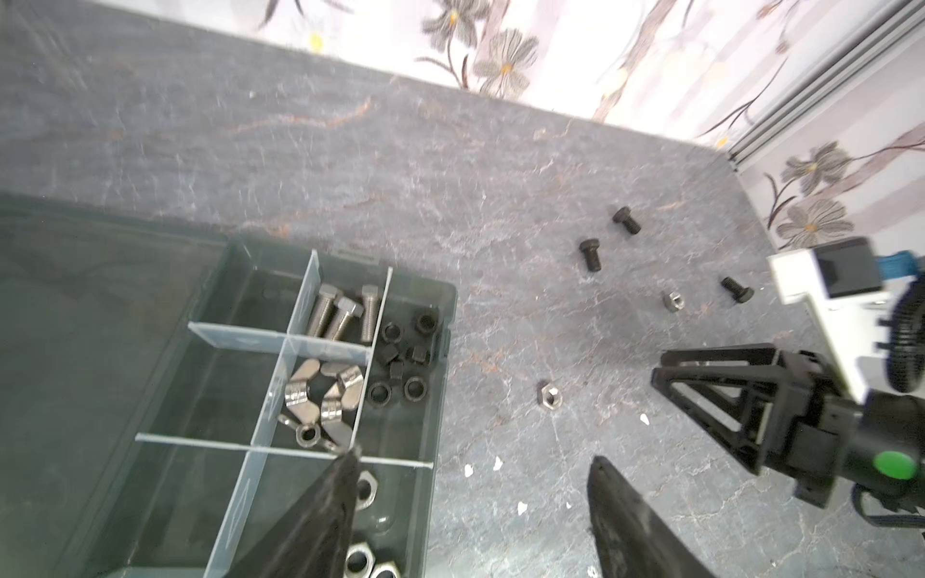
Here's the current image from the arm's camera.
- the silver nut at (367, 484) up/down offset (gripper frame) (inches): 6.4 down
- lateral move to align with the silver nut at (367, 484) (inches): 3.3 left
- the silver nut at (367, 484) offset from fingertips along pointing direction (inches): 4.1
